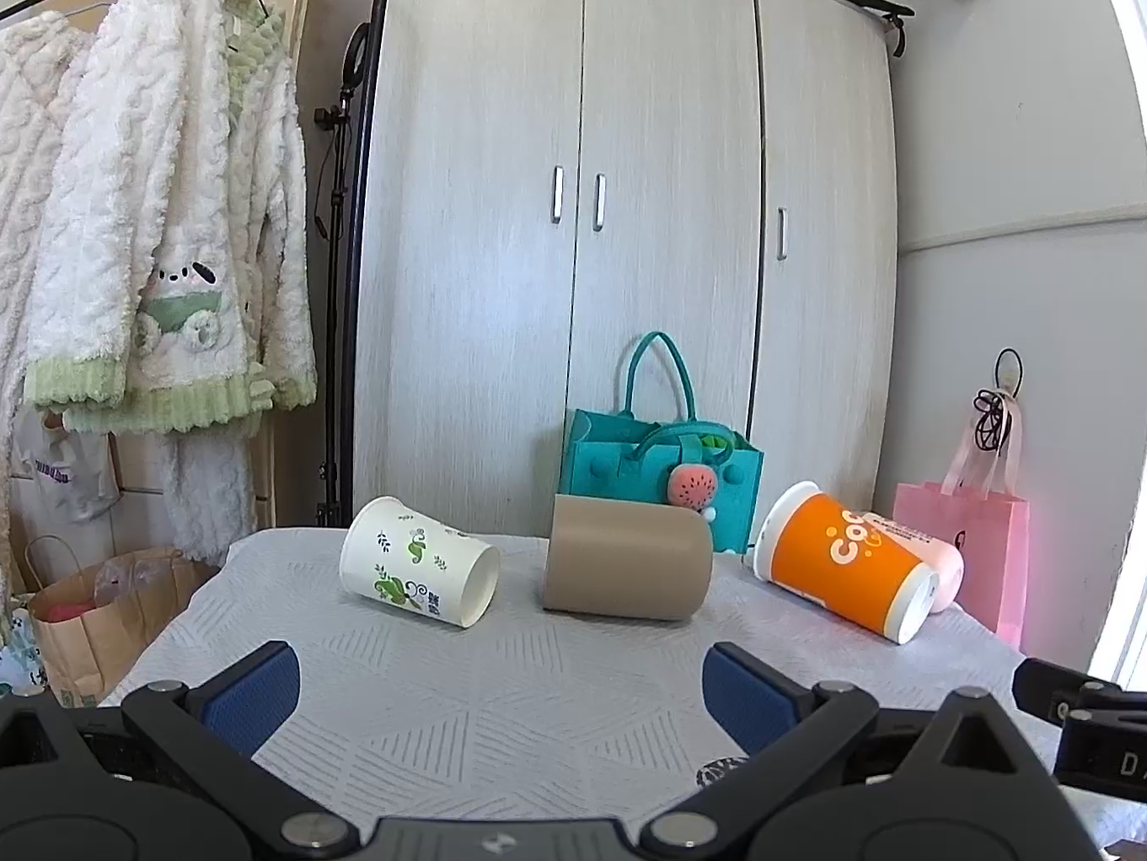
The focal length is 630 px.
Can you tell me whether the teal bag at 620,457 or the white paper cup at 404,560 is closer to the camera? white paper cup
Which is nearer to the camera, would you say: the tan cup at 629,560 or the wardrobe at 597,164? tan cup
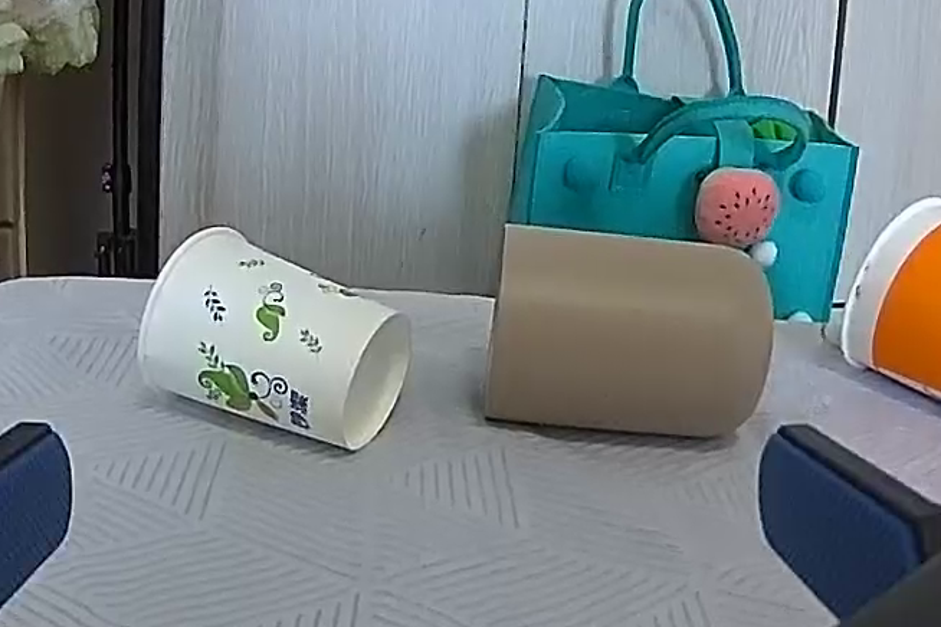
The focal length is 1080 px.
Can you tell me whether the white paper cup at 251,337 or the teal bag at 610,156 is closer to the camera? white paper cup
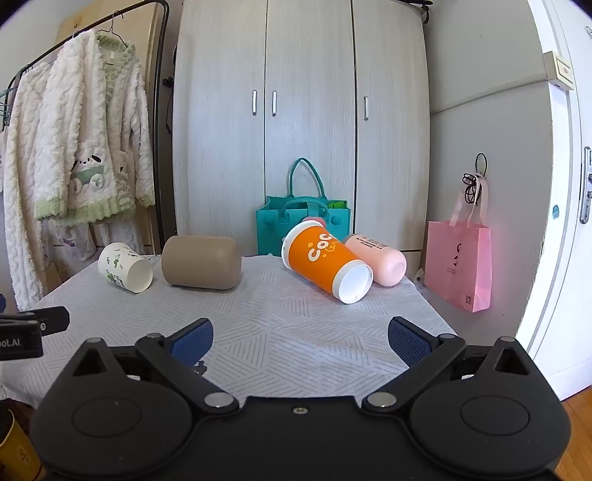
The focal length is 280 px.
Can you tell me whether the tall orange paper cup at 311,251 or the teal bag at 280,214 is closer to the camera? tall orange paper cup
